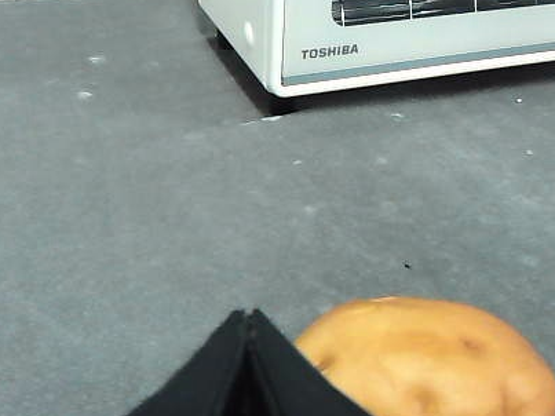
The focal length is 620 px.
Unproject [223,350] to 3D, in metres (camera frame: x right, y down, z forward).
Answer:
(-0.009, 0.025, 0.108)

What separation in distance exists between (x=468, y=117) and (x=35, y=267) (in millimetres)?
317

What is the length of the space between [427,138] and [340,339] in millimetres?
263

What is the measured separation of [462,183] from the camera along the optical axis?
0.39 metres

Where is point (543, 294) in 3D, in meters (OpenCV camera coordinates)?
(0.129, 0.042, 0.312)

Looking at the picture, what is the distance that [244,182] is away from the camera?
383 mm

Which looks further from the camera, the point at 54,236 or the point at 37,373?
the point at 54,236

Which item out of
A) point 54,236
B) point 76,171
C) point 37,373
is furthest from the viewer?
point 76,171

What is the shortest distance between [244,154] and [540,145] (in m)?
0.20

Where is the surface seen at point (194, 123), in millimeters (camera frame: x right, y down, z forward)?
(-59, -61, 444)

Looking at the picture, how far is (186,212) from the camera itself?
0.35m

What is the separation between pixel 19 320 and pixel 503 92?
1.280 ft

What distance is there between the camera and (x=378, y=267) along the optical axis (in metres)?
0.32

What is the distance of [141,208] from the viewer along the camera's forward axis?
35.5 cm

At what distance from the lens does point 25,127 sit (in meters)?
0.43

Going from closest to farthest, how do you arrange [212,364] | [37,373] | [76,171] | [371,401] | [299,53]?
[212,364] → [371,401] → [37,373] → [76,171] → [299,53]

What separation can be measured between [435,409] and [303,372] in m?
0.10

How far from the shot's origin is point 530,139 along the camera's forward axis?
0.44m

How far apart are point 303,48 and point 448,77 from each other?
0.16 metres

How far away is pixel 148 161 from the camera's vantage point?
39.7 cm

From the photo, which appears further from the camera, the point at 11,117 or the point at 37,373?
the point at 11,117

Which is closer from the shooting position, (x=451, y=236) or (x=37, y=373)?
(x=37, y=373)

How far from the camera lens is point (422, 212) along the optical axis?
364mm
